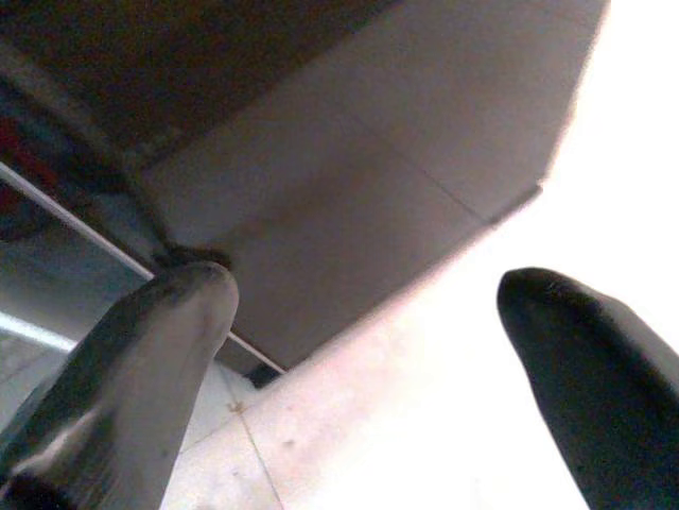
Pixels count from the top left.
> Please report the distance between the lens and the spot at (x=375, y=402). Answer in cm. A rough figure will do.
Approximately 68 centimetres.
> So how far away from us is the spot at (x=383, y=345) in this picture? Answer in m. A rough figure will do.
I'd say 0.72 metres.
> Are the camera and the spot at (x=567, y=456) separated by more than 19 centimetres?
nope
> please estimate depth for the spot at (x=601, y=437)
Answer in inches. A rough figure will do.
About 3 inches from the camera.
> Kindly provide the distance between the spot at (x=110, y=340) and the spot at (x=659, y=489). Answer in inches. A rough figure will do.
~3 inches
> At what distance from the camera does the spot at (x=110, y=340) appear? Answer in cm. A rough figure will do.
Roughly 7 centimetres.
